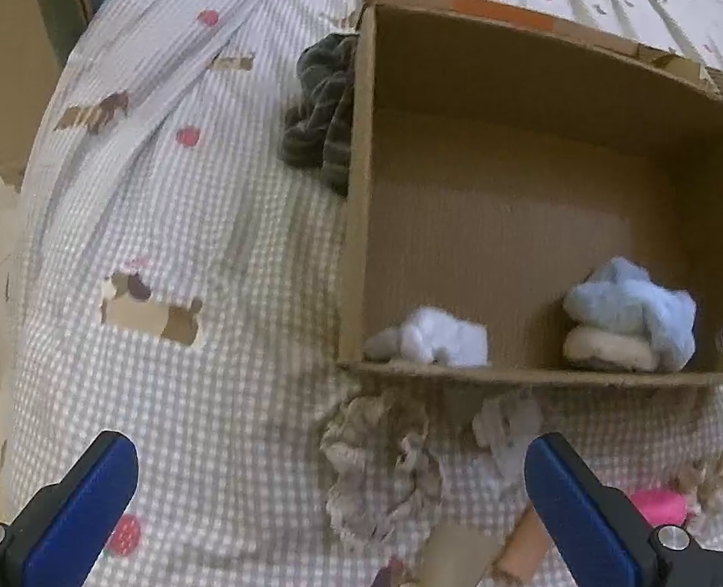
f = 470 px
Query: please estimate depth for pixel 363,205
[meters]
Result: 0.197 m.
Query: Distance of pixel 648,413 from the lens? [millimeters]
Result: 261 mm.
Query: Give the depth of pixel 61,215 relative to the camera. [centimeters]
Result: 31.5 cm.
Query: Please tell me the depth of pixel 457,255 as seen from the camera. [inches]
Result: 11.9 in.
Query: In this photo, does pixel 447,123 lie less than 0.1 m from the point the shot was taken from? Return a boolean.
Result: False
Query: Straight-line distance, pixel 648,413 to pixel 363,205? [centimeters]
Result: 22.8 cm.
